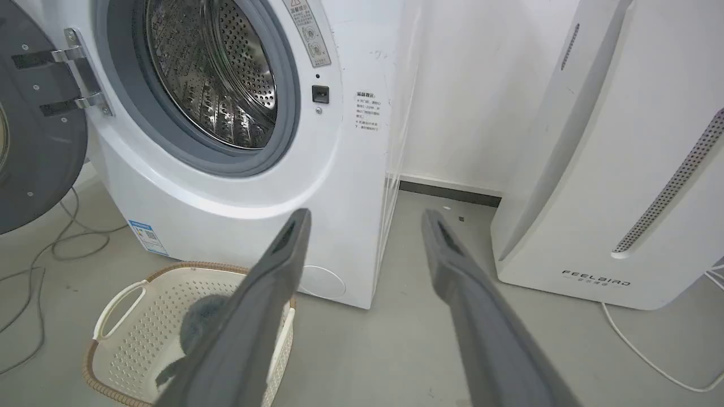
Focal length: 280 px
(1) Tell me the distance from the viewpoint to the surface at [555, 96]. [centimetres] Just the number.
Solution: 53.3
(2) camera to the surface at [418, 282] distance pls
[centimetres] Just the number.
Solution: 72.7
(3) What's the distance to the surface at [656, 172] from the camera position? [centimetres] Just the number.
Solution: 44.0
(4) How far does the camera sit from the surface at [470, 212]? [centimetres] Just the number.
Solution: 96.6
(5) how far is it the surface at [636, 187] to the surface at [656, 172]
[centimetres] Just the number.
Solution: 3.7
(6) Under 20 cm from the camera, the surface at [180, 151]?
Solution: No.
